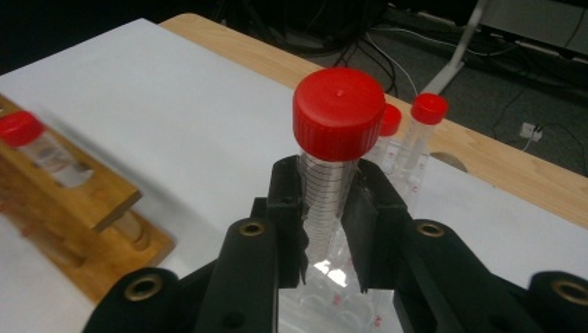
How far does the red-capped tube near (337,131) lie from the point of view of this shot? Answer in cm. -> 5 cm.
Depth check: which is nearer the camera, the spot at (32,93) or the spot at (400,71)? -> The spot at (32,93).
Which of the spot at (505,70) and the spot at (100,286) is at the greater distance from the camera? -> The spot at (505,70).
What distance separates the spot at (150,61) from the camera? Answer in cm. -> 44 cm.
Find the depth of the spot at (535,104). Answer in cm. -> 136 cm.
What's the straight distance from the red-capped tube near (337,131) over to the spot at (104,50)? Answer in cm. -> 54 cm.
